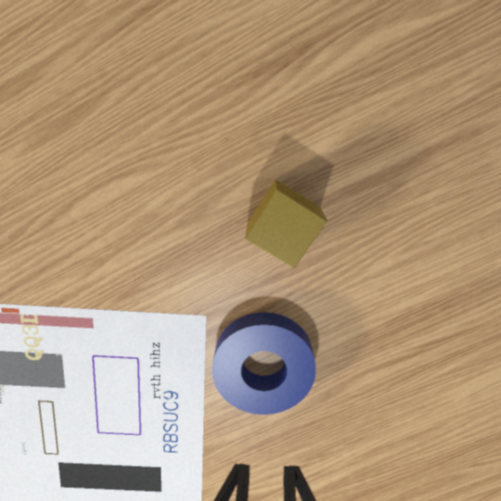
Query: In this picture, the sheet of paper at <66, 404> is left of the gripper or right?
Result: Left
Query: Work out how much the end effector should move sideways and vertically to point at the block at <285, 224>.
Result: 0.8 centimeters to the right, then 2.8 centimeters up
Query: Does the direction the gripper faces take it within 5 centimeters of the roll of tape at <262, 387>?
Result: No
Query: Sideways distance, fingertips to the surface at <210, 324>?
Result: 4.3 centimeters to the left
